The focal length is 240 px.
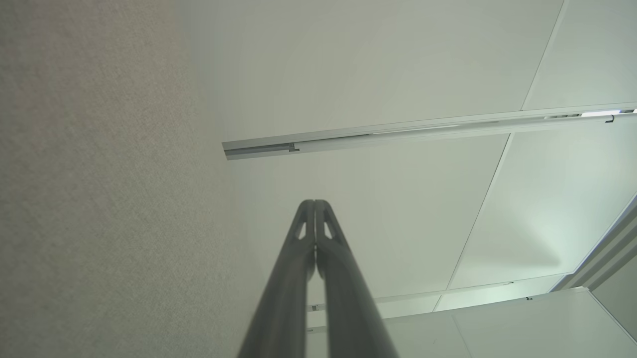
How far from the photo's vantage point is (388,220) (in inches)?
33.69

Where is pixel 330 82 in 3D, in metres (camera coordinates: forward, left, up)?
(0.582, -0.026, 0.254)

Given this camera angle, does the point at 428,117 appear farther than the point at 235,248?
Yes

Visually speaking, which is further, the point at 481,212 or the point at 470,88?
the point at 481,212

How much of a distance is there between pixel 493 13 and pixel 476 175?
45.2 centimetres

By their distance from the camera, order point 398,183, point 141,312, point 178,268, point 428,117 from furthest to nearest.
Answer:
point 398,183 → point 428,117 → point 178,268 → point 141,312

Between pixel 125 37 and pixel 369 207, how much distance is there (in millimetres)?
720

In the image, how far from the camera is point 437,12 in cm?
50.9

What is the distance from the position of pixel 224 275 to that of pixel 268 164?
393 millimetres

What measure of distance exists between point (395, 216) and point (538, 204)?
1.772 ft

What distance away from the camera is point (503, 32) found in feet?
1.759

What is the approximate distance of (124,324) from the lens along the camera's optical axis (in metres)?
0.179

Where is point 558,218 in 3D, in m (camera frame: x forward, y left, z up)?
(0.920, -0.938, -0.118)

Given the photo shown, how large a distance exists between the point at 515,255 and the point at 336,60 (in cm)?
112.2

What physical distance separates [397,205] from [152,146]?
727mm

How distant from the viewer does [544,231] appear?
37.80 inches

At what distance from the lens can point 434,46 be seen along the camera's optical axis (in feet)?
1.781

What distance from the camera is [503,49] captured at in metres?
0.554

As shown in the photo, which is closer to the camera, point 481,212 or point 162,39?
point 162,39

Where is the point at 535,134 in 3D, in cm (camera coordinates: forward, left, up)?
(70.3, -64.3, 16.1)

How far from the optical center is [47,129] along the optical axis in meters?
0.135

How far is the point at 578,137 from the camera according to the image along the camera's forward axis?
2.332 ft

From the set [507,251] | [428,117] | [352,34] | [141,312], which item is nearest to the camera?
[141,312]
